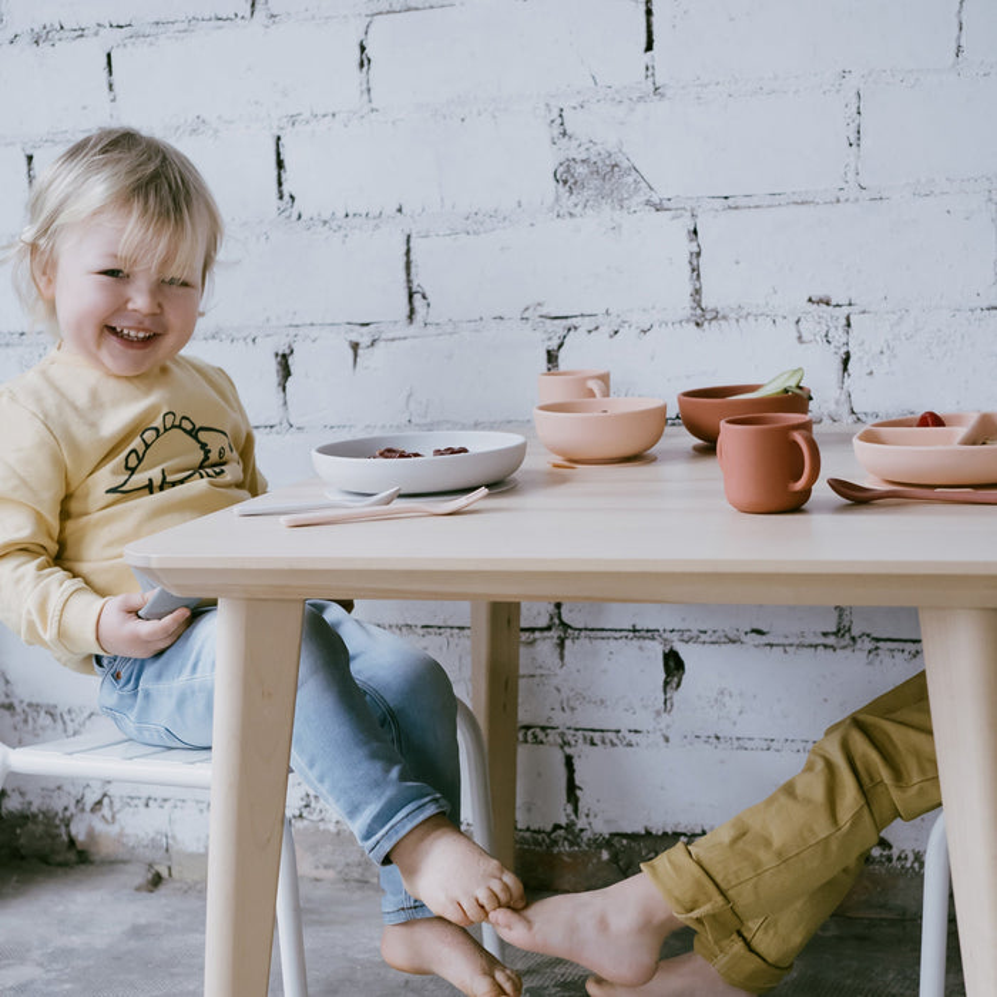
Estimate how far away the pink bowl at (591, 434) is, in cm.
110.3
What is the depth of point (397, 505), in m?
0.889
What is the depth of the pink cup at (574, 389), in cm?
129.7
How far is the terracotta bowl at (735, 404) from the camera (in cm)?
116.6
